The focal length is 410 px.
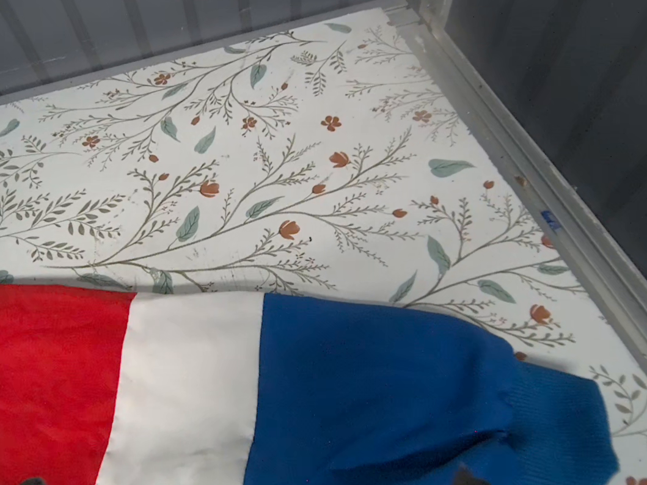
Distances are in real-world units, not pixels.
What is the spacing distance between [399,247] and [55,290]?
234mm

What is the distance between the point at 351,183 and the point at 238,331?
14.5 cm

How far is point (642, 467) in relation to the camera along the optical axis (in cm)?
22.9

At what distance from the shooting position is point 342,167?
33.7 cm

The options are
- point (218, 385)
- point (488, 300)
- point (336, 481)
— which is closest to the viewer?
point (336, 481)

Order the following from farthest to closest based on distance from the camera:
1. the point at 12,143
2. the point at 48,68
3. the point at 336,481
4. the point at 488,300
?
the point at 48,68 → the point at 12,143 → the point at 488,300 → the point at 336,481

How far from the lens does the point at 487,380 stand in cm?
22.8

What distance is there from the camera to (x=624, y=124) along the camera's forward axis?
13.24 inches

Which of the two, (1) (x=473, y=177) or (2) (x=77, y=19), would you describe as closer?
(1) (x=473, y=177)

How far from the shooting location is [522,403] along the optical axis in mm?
225

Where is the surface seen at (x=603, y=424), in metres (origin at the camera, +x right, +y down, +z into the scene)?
(0.131, 0.081, 0.212)

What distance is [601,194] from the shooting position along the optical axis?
0.359m

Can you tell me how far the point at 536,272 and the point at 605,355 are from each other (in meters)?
0.057

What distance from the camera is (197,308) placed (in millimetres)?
246

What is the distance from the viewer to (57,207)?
0.307m

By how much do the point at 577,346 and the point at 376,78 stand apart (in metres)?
0.259

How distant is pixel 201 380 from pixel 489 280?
192 mm

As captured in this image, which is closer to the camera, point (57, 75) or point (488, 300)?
point (488, 300)

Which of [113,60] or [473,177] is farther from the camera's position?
[113,60]

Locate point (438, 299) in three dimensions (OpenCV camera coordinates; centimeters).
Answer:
(7.1, 3.5, 27.8)

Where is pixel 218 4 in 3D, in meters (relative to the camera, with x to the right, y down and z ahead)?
(-0.107, -0.218, 0.409)

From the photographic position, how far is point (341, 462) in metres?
0.207

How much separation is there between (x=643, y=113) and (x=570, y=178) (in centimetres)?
6.9
